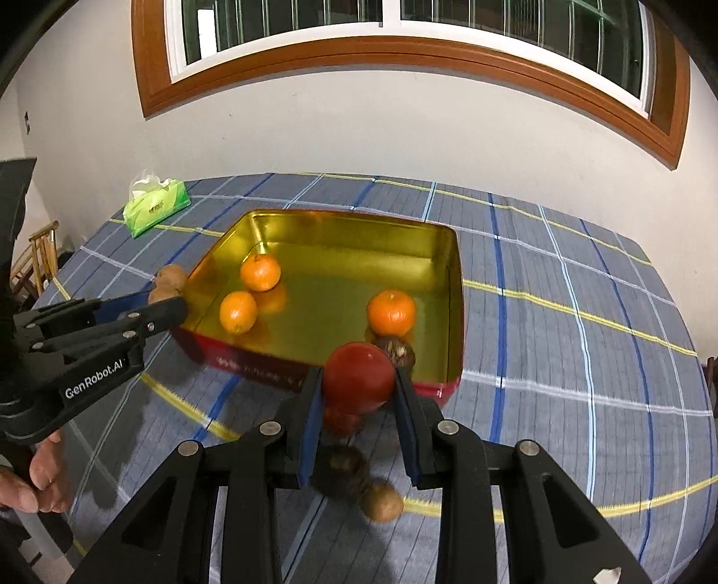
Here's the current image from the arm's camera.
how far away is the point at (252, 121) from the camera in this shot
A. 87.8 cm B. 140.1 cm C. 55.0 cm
C. 55.0 cm
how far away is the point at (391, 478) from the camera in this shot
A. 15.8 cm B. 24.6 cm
A. 15.8 cm
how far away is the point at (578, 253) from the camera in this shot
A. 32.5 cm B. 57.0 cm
A. 32.5 cm
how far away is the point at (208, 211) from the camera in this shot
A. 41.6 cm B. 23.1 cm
A. 41.6 cm
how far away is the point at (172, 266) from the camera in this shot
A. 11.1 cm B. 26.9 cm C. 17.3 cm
C. 17.3 cm
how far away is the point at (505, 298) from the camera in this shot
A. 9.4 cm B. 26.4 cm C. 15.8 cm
B. 26.4 cm
